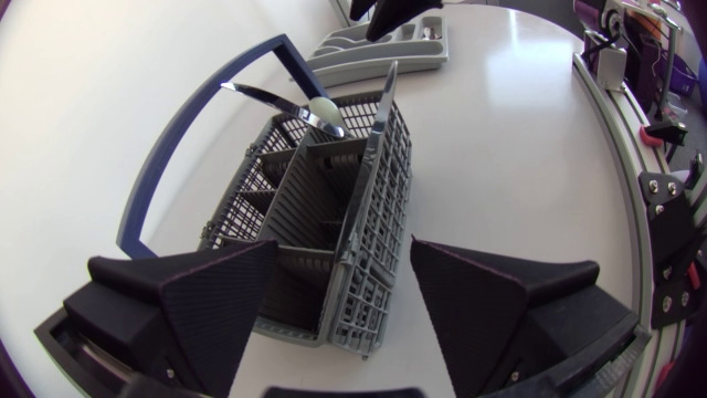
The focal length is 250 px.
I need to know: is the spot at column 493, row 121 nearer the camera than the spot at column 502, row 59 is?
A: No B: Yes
B: Yes

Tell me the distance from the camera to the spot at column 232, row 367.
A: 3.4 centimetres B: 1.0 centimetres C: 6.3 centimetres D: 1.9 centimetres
C: 6.3 centimetres

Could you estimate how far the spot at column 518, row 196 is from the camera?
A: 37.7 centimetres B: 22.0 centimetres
B: 22.0 centimetres

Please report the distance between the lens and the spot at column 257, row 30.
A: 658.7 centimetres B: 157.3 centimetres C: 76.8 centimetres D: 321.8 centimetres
C: 76.8 centimetres

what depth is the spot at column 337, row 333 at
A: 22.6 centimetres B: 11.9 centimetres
B: 11.9 centimetres

